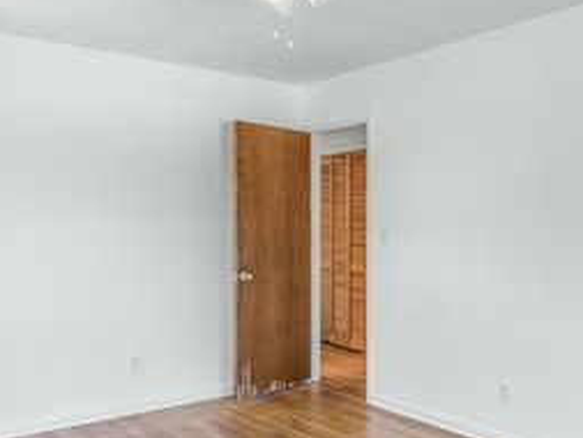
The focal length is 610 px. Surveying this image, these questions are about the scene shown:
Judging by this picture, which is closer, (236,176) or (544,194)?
(544,194)

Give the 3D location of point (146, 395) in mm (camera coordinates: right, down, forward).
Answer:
(-995, 1282, 4655)

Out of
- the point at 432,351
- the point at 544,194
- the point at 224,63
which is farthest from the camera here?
the point at 224,63

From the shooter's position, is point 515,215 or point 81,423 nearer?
point 515,215

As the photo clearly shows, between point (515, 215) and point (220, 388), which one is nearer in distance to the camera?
point (515, 215)

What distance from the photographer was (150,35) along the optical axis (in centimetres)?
414

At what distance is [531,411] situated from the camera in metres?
3.29

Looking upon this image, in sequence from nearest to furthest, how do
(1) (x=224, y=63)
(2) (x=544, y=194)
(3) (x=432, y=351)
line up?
(2) (x=544, y=194) < (3) (x=432, y=351) < (1) (x=224, y=63)

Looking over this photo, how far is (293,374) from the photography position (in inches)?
198

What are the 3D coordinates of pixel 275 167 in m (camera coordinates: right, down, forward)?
(-0.08, -0.40, 4.98)

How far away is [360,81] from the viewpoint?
4742 mm

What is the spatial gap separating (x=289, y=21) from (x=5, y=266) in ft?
7.71

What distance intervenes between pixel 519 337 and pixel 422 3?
6.42ft

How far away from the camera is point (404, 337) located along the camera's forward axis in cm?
428

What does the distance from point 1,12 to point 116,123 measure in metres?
1.01

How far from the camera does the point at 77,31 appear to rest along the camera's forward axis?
412 centimetres

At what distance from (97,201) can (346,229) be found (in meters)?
2.99

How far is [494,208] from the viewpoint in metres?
3.59

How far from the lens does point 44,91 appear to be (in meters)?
4.38

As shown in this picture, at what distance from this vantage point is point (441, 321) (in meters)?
3.98

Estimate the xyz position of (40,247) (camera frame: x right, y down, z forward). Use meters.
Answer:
(-1.57, 0.20, 4.36)

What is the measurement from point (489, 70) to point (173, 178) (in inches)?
96.6

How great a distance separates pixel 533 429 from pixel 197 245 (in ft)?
9.24
